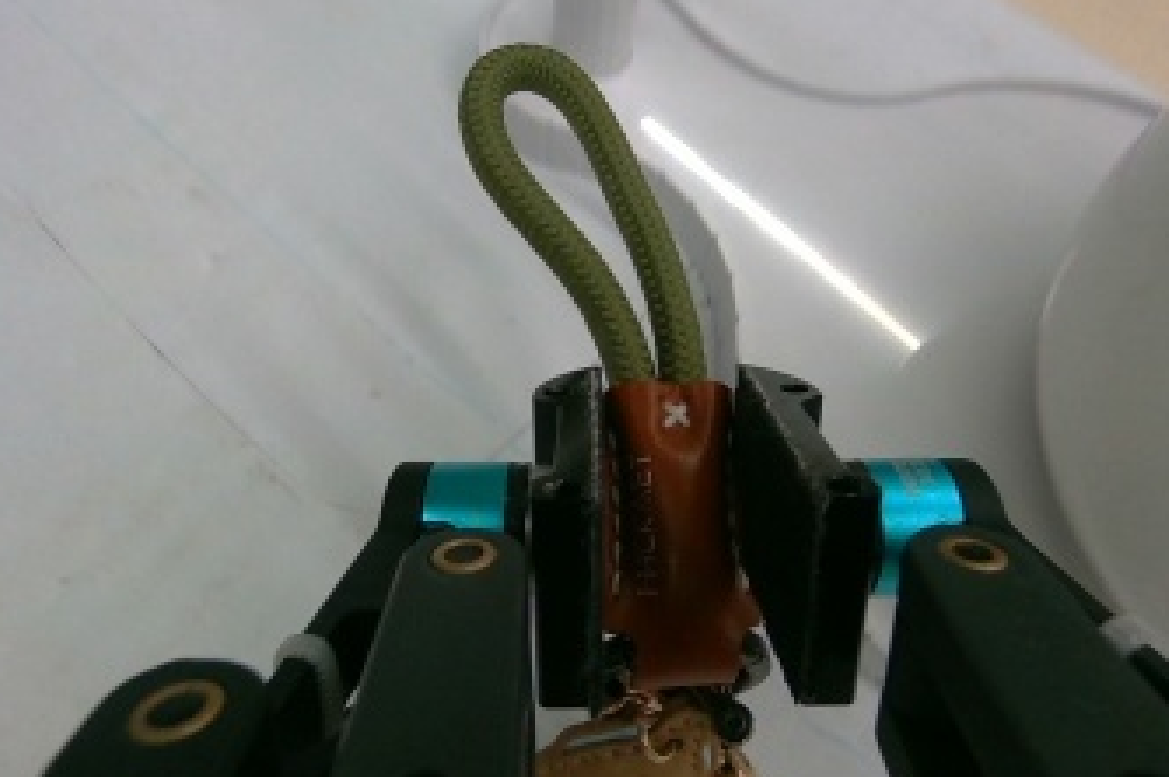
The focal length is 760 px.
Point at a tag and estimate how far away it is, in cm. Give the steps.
Position in the image: (677, 603)
Edges: (680, 386), (680, 684)
Span in pixels = 684 - 386 = 298 px
Physical span ≈ 3.8 cm
Depth = focal length · physical span / span in pixels = 760 · 3.8 / 298 = 9.7 cm
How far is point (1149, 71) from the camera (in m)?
0.245
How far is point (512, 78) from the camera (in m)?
0.119
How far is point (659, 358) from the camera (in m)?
0.110
